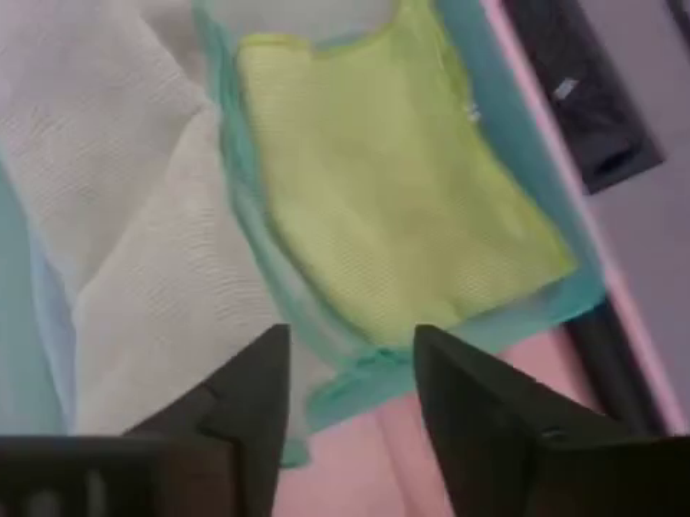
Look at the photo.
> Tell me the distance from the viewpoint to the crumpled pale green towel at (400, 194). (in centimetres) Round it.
About 20 cm.
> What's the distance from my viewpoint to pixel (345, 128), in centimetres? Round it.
Roughly 19 cm.
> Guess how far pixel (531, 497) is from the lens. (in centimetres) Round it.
About 6 cm.
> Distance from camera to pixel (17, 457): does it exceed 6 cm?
nope
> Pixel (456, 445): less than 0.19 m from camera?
yep
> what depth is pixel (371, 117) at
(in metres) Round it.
The camera is 0.20 m from pixel (371, 117).
